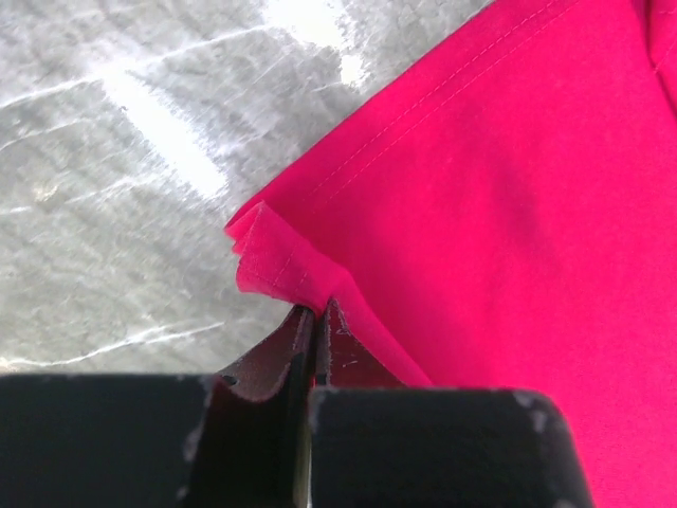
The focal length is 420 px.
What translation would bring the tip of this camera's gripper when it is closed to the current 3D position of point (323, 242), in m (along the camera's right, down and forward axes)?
(0.000, -0.023, 0.020)

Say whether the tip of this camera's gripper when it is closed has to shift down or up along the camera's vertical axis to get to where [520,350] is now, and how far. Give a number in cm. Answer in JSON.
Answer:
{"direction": "down", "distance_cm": 2.7}

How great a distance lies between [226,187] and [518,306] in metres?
0.137

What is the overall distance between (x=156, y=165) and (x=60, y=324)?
8.5 cm

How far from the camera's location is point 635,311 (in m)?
0.194

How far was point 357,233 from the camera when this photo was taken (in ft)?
0.556

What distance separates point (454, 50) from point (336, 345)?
11.6 cm

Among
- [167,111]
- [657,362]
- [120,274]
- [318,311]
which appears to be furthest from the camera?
[657,362]

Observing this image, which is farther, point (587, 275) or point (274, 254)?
point (587, 275)

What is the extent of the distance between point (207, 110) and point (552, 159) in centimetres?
13.6

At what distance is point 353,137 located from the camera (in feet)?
0.513

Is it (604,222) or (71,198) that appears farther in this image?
(604,222)

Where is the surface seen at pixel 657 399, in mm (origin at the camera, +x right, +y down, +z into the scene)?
(164, 73, 209)

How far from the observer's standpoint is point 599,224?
0.178m

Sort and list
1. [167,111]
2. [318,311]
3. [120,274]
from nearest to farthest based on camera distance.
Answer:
[318,311] → [167,111] → [120,274]

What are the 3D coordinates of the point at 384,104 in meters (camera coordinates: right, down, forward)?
(0.018, -0.056, 0.153)

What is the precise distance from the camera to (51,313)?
6.91 inches

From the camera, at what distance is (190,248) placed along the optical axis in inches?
6.67

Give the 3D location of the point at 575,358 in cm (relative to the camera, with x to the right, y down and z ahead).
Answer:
(11.6, 4.9, 19.9)

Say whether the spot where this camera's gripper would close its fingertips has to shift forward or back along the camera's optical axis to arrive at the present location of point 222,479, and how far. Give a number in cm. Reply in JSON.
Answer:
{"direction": "back", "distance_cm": 10.9}

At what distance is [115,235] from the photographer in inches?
6.48

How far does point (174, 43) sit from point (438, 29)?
0.302 ft

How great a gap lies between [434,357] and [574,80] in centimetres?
12.7

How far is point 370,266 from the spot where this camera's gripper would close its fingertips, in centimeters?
3.5

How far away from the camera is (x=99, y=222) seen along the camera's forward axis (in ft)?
0.532

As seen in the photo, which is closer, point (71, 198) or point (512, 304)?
point (71, 198)

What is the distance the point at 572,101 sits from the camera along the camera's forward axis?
158 mm
